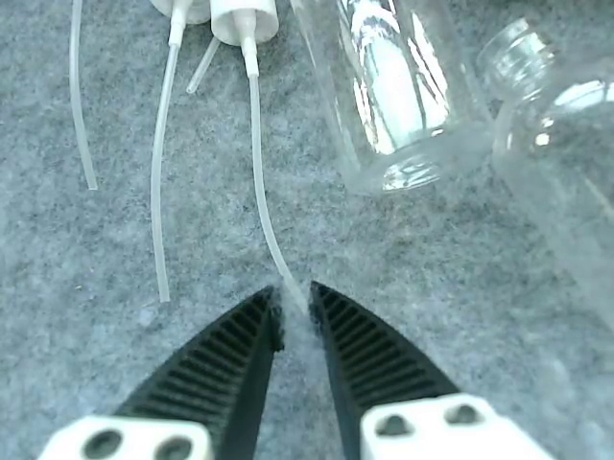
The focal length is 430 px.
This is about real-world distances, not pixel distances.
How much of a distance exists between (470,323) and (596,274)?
3.8 cm

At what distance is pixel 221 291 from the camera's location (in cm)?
15.0

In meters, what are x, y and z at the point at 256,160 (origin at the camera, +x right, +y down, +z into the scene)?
(-0.018, -0.024, 0.155)

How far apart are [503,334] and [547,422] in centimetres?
2.6

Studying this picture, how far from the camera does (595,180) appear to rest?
0.430 ft

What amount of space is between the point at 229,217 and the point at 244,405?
7.6cm

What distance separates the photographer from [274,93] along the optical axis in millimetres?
157

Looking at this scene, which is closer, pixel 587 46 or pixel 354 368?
pixel 354 368

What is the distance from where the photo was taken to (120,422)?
7.5 cm

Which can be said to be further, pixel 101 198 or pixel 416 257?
pixel 101 198

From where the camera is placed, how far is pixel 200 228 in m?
0.155

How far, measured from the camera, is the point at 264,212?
5.95 inches

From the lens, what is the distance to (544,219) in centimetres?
13.2

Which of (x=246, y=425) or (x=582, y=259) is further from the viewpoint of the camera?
(x=582, y=259)

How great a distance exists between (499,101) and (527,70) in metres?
0.013

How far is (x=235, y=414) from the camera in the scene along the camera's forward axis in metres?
0.085

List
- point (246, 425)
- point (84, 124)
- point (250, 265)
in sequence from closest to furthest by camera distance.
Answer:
point (246, 425) < point (250, 265) < point (84, 124)

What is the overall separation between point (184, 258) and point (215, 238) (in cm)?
1.3

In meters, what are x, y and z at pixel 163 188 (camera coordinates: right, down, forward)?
(-0.053, -0.015, 0.161)

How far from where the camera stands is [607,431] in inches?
4.69

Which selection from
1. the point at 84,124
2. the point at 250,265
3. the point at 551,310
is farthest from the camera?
the point at 84,124

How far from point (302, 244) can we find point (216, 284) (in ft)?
0.110

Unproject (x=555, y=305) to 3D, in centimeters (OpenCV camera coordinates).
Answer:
(7.3, 2.3, 12.8)
